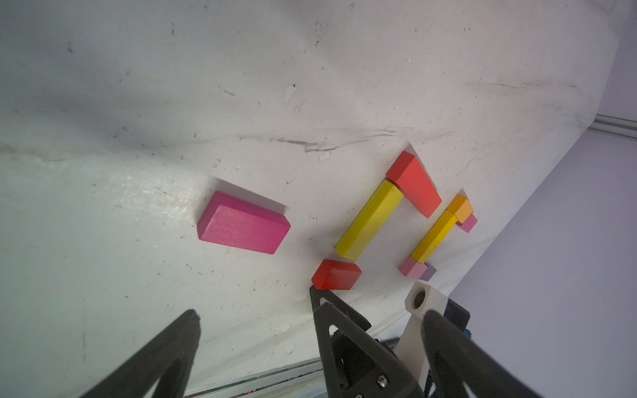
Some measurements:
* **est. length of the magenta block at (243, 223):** 2.4 inches
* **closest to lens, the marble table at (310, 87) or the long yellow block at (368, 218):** the marble table
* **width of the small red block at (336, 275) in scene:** 1.3 inches
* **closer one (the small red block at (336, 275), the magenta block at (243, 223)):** the magenta block
